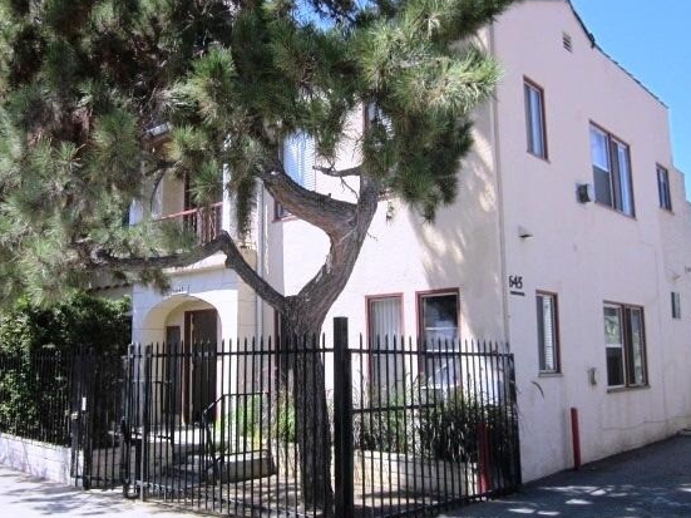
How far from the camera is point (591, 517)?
26.1 feet

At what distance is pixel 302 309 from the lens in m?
8.18

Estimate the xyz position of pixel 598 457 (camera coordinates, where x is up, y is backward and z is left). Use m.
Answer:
(-3.14, -11.70, -4.01)

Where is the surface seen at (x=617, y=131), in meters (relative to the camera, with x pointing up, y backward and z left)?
(2.51, -14.55, -5.34)

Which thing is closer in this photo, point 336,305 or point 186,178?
point 186,178

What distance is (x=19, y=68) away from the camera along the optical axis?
7.74 metres

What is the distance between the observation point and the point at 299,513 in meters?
7.45

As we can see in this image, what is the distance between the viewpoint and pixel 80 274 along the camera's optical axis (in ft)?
23.6

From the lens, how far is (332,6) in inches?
349

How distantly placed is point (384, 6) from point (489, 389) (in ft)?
16.5

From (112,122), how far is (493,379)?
574cm

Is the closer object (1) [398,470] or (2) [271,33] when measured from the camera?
(2) [271,33]

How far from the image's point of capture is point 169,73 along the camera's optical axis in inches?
297

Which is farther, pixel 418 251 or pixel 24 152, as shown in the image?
pixel 418 251

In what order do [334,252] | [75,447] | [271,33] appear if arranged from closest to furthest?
1. [271,33]
2. [334,252]
3. [75,447]

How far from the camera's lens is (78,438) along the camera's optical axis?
10239 millimetres

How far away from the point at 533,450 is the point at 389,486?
243 cm

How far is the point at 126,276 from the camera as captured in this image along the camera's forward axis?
368 inches

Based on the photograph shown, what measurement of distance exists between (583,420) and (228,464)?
5816mm

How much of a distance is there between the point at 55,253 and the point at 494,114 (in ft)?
21.0

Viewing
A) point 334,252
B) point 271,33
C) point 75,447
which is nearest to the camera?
point 271,33

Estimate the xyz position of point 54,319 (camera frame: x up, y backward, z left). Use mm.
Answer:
(-1012, -12151, 4888)

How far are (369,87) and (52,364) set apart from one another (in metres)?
7.55
